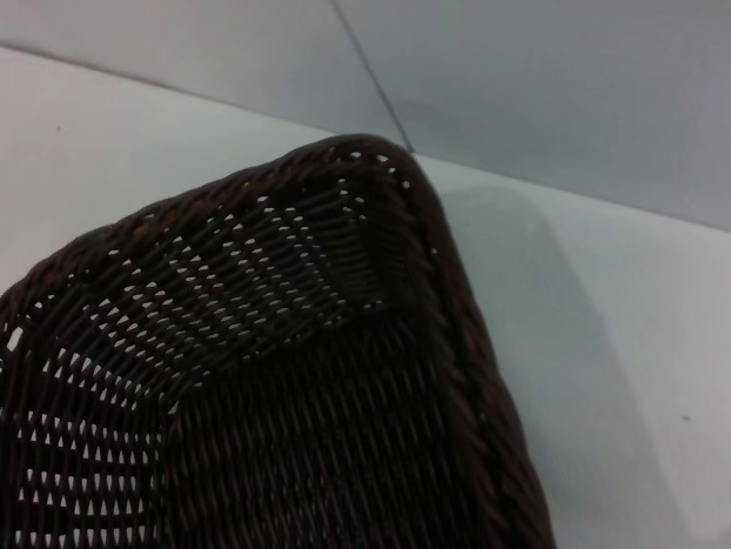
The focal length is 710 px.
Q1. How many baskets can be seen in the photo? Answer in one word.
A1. One

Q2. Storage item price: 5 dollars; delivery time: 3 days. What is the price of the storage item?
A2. The storage item costs 5 dollars.

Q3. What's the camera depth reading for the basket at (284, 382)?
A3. 0.338 m or so.

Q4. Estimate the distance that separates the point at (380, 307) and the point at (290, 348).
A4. I get 0.049 m.

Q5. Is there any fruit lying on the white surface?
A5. No, there is no fruit on the white surface.

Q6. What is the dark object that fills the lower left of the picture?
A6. A woven wicker basket

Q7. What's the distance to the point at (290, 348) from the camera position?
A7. It's about 0.345 m away.

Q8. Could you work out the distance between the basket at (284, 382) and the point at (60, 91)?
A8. Close to 0.297 m.

